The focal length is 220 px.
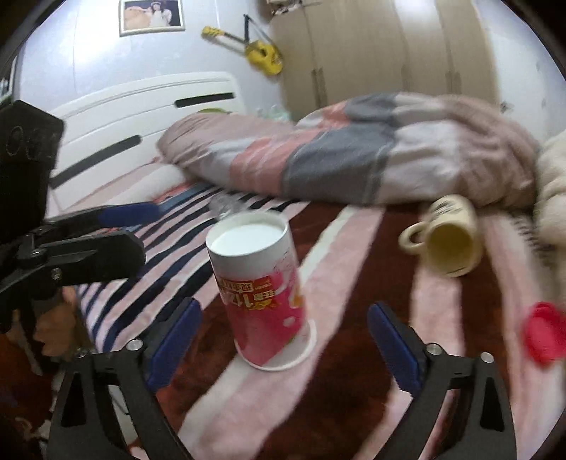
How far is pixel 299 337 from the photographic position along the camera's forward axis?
0.167 meters

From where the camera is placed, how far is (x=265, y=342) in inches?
6.12

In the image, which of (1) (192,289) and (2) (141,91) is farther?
(2) (141,91)

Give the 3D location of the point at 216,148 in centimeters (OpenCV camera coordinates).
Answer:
(-18.6, -26.3, 56.1)

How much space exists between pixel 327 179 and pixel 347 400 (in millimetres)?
370

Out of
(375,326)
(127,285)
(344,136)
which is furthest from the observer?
(344,136)

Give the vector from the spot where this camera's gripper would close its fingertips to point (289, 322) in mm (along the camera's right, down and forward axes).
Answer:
(4, 23, 24)

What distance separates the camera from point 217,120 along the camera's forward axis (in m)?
0.830

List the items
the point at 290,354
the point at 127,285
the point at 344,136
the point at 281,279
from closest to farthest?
1. the point at 281,279
2. the point at 290,354
3. the point at 127,285
4. the point at 344,136

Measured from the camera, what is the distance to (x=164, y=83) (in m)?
0.860

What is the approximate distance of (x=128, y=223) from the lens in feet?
0.502

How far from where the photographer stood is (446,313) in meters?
0.172

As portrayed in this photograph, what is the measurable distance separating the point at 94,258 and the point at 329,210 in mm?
392

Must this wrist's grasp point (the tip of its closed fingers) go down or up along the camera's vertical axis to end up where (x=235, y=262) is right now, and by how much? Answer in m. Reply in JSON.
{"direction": "up", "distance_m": 0.024}

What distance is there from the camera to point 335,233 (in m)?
0.337

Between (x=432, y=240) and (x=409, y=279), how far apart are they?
59 mm

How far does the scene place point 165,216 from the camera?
537 millimetres

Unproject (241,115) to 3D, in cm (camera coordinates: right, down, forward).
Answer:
(-20.8, -64.2, 96.8)

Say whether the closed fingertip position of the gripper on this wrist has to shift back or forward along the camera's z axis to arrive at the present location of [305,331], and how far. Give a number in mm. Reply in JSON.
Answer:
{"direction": "forward", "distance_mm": 47}

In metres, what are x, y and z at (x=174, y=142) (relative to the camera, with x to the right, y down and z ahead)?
(-0.439, -0.406, 0.749)

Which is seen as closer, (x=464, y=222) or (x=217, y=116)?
(x=464, y=222)

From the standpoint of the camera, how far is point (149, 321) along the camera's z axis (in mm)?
243

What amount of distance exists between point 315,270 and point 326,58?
2099 millimetres

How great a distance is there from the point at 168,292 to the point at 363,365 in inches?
10.72

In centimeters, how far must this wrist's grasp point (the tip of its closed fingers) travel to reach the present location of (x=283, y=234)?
4.1

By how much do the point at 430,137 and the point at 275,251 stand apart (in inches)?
16.07

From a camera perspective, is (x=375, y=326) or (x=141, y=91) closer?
(x=375, y=326)
